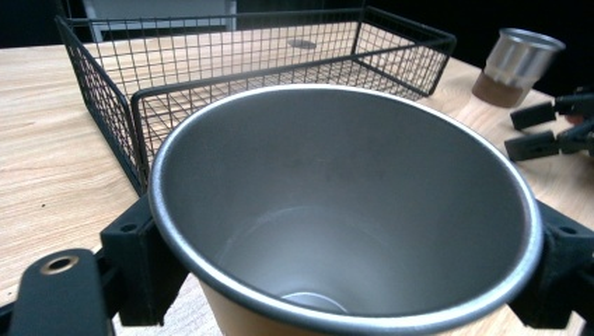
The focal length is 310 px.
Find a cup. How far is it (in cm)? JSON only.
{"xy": [343, 210], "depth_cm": 12.6}
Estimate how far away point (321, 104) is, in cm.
10.4
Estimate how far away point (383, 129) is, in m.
0.105
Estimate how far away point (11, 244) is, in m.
0.168
